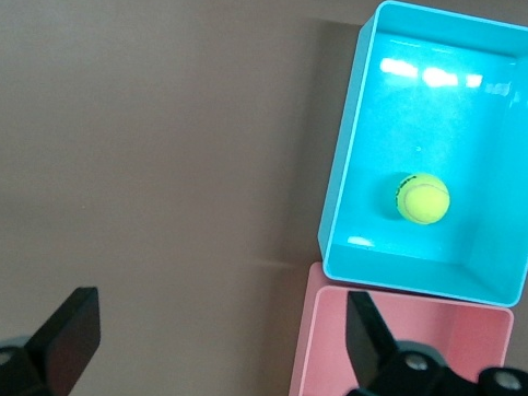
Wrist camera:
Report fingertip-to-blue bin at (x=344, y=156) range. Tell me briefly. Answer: Roughly 34.7 cm.
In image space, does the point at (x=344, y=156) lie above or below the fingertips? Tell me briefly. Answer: The point at (x=344, y=156) appears above the fingertips in the 2D image.
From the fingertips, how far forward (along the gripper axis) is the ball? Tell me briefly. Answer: The ball: 34.7 cm.
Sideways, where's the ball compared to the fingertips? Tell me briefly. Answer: About 22.3 cm right.
